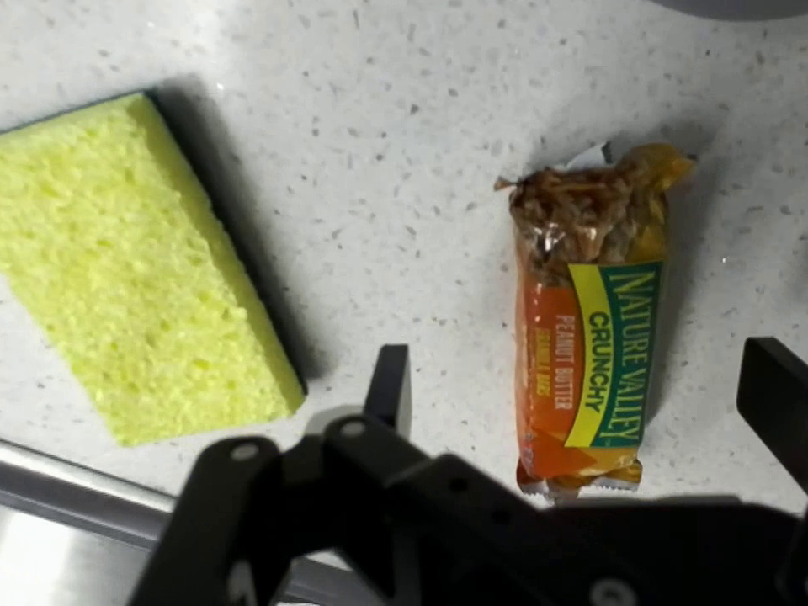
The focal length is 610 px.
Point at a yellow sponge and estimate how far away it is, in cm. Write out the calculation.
Position in the image: (118, 269)
Edge pixels: (28, 125), (210, 431)
Apparent size = √((210 - 28)² + (431 - 125)²) = 356 px
True size ≈ 10.7 cm
Depth = focal length · true size / apparent size = 610 · 10.7 / 356 = 18.3 cm
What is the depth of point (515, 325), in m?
0.19
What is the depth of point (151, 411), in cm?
20.9
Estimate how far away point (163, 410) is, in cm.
20.8
